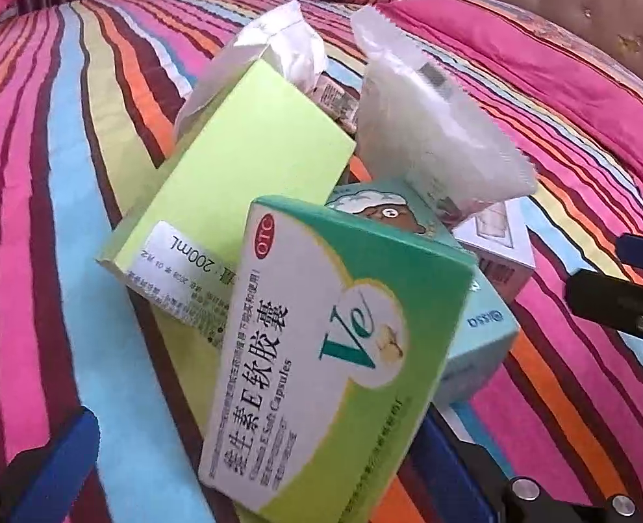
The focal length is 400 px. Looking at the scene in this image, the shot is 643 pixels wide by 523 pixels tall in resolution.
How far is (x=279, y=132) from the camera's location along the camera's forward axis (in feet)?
0.394

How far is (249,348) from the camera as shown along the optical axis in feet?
0.303

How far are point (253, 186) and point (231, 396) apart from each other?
2.36 inches

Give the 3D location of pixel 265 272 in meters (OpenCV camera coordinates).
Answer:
(-0.012, 0.002, 0.090)

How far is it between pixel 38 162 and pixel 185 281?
0.202m

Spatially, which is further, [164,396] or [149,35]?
[149,35]

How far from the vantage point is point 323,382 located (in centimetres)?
8.8

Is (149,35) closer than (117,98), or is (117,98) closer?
(117,98)

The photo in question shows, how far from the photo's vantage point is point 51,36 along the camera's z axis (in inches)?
19.57

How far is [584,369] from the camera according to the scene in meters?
0.170

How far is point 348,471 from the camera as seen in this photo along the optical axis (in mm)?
87

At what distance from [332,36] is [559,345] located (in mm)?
516

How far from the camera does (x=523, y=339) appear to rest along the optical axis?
0.577ft

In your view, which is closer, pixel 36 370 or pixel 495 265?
pixel 36 370

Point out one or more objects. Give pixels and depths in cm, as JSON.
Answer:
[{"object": "flat lime-green box", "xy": [244, 175], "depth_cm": 11.4}, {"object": "teal cardboard box", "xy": [478, 331], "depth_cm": 11.3}, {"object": "green-and-white Ve capsule carton", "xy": [335, 364], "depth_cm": 8.7}]

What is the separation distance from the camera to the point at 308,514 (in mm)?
91

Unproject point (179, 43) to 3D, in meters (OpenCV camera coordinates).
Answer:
(-0.162, -0.278, 0.424)

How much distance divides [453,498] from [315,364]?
1.82 inches
